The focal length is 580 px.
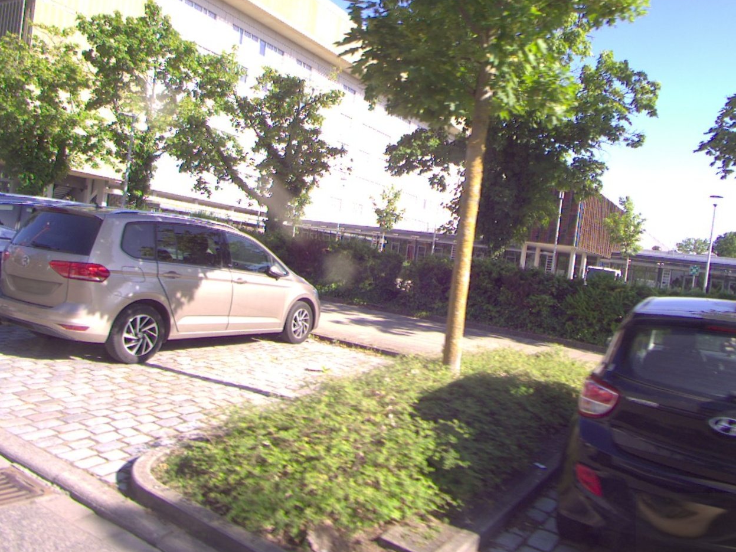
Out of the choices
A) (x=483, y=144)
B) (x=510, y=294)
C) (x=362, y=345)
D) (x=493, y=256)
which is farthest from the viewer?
(x=493, y=256)

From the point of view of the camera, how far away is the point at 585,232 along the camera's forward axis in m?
42.9

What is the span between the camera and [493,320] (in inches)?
488

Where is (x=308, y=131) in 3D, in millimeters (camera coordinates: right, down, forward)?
(-1524, -3626, 15319)

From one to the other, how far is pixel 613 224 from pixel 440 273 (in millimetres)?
19057

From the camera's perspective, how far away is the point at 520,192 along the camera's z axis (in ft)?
45.9

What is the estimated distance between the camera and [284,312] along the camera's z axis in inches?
339

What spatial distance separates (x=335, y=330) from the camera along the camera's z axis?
395 inches

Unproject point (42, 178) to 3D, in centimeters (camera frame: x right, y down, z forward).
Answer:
(-1447, -419, 2709)

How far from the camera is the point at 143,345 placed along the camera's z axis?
21.7 feet

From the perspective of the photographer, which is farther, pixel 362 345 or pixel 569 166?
pixel 569 166

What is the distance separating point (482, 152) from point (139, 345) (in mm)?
4279

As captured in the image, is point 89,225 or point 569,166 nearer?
point 89,225

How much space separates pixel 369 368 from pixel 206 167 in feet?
39.4

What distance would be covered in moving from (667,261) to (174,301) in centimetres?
4911

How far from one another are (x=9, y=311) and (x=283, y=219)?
1269 centimetres

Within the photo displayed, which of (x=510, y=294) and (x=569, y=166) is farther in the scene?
(x=569, y=166)

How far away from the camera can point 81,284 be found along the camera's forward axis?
19.9ft

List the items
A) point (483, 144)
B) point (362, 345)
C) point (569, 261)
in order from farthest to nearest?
point (569, 261) → point (362, 345) → point (483, 144)

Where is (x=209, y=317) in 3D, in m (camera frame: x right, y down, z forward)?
(-1.95, 0.50, 7.40)

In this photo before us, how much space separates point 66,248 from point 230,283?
1.96m

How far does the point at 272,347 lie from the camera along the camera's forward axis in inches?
328

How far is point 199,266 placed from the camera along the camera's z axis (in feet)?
23.7
